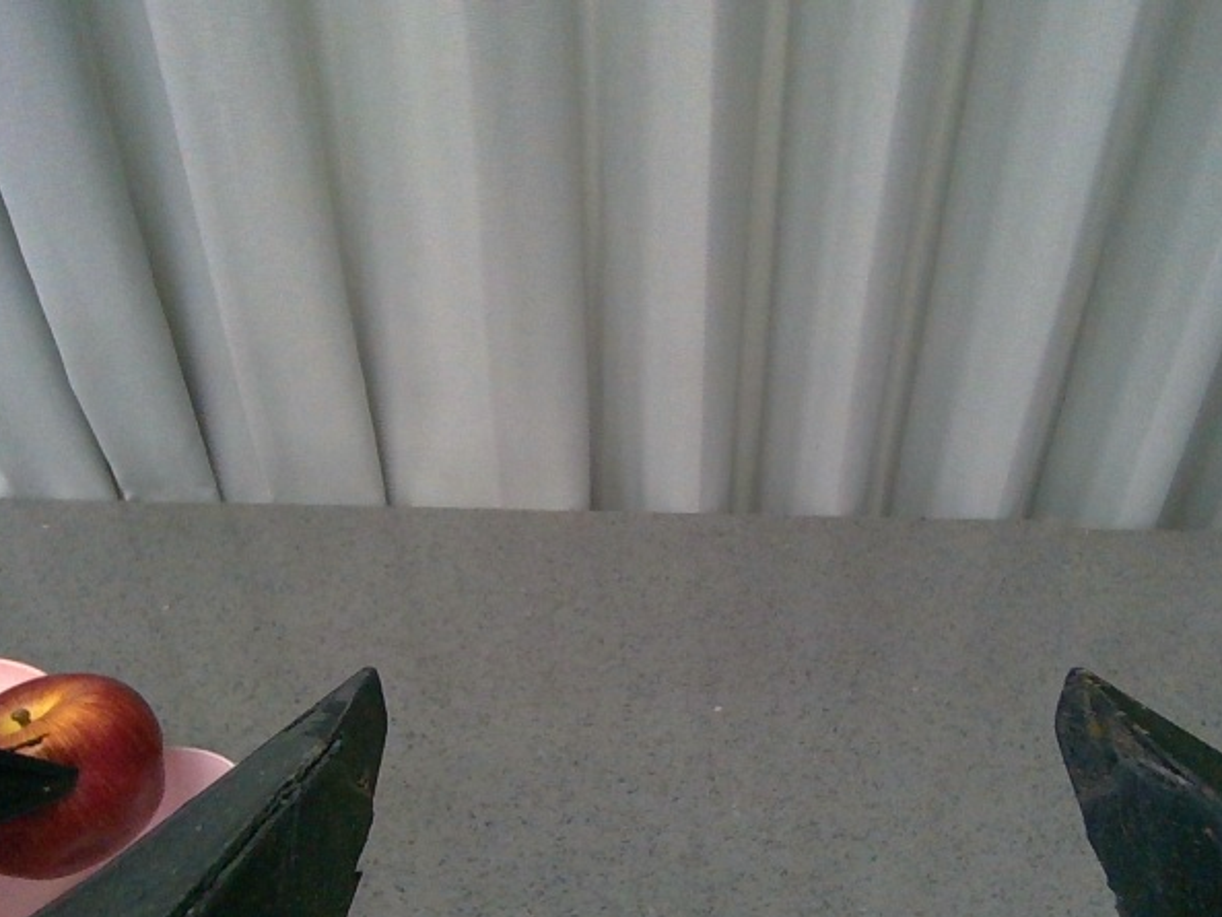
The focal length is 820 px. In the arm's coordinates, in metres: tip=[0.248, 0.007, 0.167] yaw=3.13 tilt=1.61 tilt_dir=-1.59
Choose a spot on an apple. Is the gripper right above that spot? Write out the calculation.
Apple: at (89, 722)
Going straight down, the gripper lands: below the picture
Offset right in the picture ≈ -0.205 m
Offset up in the picture ≈ 0.140 m
Picture right, in the arm's axes = (cos(yaw), sin(yaw)) = (cos(3.13), sin(3.13)) = (-1.000, 0.012)
Picture up, in the arm's axes = (-sin(yaw), cos(yaw)) = (-0.012, -1.000)
Move = offset right * picture right + offset up * picture up = -0.205 * (-1.000, 0.012) + 0.140 * (-0.012, -1.000) = (0.203, -0.142) m
New position = tip + move = (0.248, 0.007) + (0.203, -0.142) = (0.451, -0.135) m
Length of the move = sqrt(0.203^2 + (-0.142)^2) = 0.248 m
Lined up (within 0.02 m)? 0.248 >= 0.02, so no
